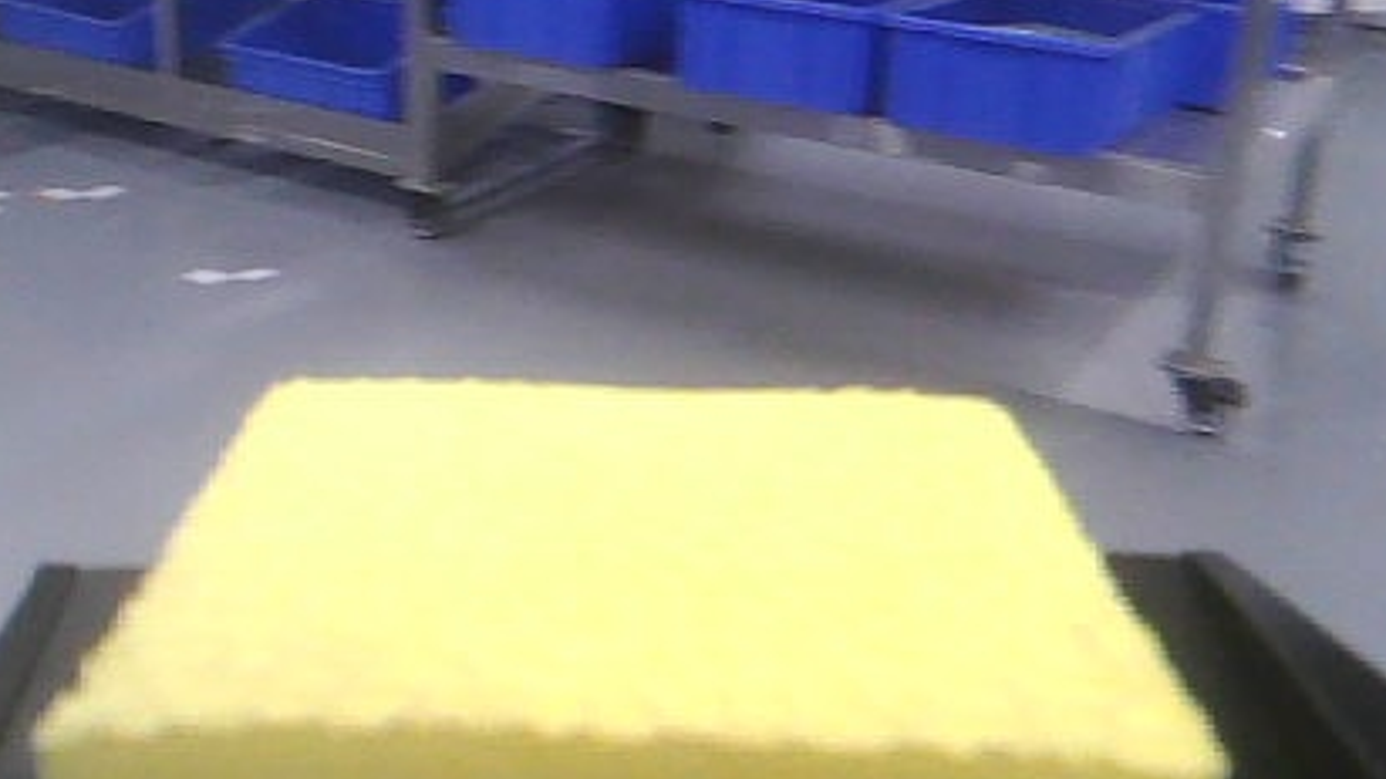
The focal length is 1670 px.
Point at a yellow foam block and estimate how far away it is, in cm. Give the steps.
Position in the image: (632, 716)
Endpoints: (38, 730), (1212, 730)
Size in pixels = 1212 - 38 = 1174 px
True size: about 5.2 cm
Depth = focal length * true size / size in pixels = 1670 * 5.2 / 1174 = 7.4 cm
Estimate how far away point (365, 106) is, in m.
3.07
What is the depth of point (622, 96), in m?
2.69
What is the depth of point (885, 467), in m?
0.10
